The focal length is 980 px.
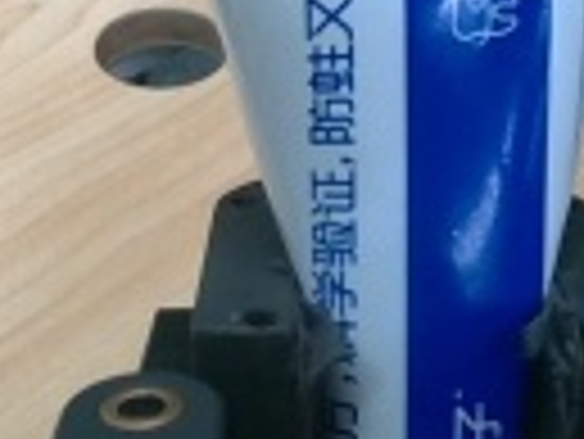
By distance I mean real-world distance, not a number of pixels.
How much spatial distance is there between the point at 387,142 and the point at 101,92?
27.5cm

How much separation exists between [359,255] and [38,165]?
0.25 metres

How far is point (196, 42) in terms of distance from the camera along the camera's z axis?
38.7 centimetres

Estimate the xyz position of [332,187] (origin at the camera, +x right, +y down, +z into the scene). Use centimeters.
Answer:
(0.4, -0.3, 8.5)

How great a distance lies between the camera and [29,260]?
291mm

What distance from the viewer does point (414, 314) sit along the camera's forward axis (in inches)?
3.37

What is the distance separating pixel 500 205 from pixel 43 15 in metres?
0.32

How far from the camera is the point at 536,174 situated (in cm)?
8.4

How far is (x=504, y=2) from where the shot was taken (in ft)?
0.27

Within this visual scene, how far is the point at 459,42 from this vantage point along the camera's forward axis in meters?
0.08

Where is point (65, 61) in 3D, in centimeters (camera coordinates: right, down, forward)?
(-8.0, -5.6, 35.7)

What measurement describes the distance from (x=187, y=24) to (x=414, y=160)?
12.31 inches

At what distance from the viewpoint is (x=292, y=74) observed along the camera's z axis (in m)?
0.08

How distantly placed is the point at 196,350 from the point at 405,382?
0.02 metres

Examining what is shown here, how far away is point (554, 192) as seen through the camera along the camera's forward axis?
0.281 ft

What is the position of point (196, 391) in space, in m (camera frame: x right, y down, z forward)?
(-0.007, 0.014, 0.078)

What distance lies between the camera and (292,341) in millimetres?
80
